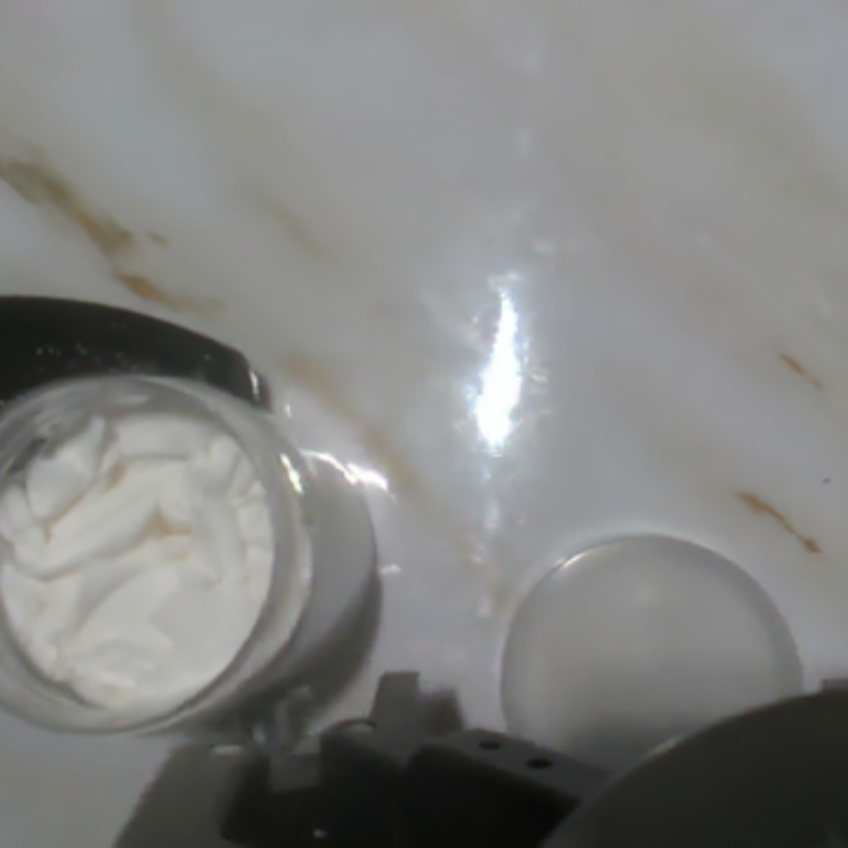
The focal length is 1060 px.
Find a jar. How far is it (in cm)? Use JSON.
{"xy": [316, 509], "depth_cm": 20.6}
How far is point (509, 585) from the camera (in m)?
0.250
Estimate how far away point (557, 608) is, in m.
0.248
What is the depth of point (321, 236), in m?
0.261
